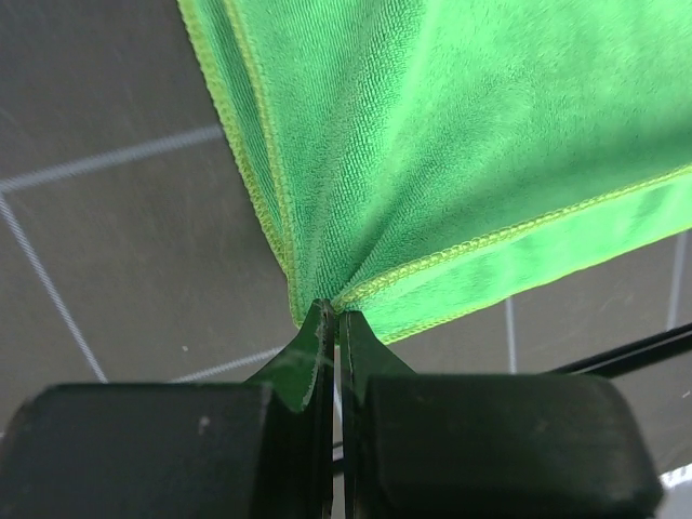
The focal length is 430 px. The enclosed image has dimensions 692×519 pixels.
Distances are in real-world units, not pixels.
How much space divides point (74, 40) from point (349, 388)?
0.161 meters

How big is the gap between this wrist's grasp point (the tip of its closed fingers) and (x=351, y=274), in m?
0.022

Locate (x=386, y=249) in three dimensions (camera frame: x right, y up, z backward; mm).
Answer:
(16, 5, -172)

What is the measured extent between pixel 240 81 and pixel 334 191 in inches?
2.24

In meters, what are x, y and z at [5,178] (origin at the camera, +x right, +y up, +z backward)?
(-0.133, 0.032, -0.163)

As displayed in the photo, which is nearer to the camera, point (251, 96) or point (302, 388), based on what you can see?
point (302, 388)

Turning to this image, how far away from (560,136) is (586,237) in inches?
2.48

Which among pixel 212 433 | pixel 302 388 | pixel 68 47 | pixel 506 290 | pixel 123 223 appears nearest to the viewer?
pixel 212 433

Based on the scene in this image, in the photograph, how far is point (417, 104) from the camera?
0.173 m

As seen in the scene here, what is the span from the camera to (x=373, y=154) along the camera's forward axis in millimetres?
167

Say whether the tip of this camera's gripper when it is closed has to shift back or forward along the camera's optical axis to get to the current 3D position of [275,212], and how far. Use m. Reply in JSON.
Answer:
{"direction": "forward", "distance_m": 0.032}

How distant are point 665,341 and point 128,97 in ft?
1.076

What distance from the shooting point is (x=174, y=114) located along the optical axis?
166 mm

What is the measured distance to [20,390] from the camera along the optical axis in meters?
0.196

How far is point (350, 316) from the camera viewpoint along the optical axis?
0.422ft

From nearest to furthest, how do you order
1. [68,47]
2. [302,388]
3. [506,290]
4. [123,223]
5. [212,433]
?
[212,433], [302,388], [68,47], [123,223], [506,290]

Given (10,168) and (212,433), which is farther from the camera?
(10,168)

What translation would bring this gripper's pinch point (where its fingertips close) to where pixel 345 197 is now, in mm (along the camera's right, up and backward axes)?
(3, 43, -17)

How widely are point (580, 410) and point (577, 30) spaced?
0.201 meters

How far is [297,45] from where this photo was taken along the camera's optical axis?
0.164 m

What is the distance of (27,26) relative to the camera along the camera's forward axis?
147 millimetres

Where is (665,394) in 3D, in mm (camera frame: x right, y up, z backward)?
(215, -89, -284)

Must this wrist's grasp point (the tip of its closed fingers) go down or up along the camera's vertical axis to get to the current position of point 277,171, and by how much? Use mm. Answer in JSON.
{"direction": "up", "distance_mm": 56}

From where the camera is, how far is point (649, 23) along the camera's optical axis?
0.604 feet

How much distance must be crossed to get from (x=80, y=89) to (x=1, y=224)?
0.064 meters

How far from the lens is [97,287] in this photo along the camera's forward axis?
0.186m

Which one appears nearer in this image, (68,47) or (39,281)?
(68,47)
